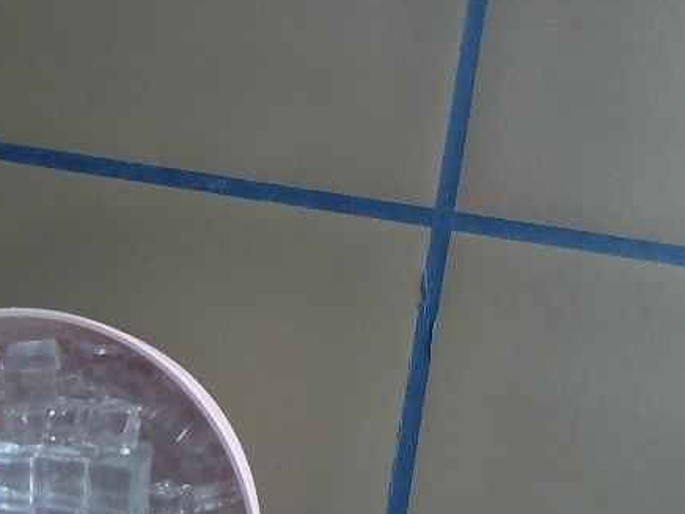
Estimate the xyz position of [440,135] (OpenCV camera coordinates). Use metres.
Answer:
(0.052, -0.065, 0.383)

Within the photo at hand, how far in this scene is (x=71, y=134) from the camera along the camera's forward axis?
40.0 centimetres

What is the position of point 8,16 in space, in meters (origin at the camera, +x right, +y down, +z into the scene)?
(-0.187, -0.135, 0.405)

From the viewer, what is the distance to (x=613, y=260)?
0.37 m

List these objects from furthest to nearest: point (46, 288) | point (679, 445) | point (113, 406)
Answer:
point (46, 288)
point (679, 445)
point (113, 406)

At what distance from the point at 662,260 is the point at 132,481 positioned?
0.28 m

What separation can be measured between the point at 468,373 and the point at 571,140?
0.13 m

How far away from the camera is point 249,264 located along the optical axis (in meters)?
0.39

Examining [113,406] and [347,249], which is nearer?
[113,406]

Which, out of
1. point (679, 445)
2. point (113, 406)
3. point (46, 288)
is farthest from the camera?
point (46, 288)

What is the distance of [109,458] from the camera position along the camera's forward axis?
0.34 metres

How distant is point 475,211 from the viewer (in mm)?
381

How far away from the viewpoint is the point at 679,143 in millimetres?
373

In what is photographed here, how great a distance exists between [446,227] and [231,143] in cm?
12.4

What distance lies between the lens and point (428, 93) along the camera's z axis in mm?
384

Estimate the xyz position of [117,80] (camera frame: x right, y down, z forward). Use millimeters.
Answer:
(-124, -97, 398)

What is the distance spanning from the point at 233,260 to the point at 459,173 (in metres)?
0.13

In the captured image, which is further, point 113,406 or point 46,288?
point 46,288

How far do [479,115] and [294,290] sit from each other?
13.5cm

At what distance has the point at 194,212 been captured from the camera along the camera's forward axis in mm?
393

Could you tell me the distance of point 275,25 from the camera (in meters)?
0.39

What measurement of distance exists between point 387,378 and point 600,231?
0.442ft
